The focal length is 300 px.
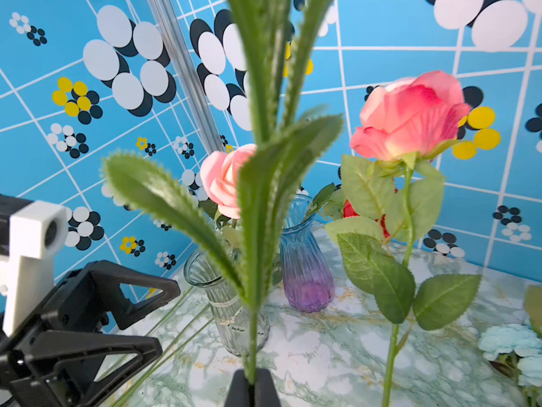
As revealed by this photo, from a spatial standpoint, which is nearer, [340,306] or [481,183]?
[481,183]

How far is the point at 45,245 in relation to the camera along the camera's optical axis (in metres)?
0.194

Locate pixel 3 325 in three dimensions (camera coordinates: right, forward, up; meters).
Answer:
(-0.215, 0.211, -0.091)

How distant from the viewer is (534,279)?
564mm

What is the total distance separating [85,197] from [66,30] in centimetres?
33.1

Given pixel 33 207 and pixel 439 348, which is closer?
pixel 33 207

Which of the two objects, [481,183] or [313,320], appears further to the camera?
[313,320]

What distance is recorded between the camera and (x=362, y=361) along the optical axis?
0.520 metres

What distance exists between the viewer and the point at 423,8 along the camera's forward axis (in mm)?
450

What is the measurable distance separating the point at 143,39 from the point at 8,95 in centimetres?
32.1

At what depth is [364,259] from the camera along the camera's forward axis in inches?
9.89

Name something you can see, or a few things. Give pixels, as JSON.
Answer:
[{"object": "thin leafy stem", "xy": [253, 280]}]

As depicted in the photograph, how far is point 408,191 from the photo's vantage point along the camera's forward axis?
0.779ft

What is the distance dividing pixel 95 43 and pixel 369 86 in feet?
1.922

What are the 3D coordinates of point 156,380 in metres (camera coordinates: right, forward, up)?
(-0.234, 0.563, -0.338)

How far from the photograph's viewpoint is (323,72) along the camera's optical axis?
586 mm

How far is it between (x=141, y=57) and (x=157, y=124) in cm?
15.2

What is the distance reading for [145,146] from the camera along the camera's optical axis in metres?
0.763
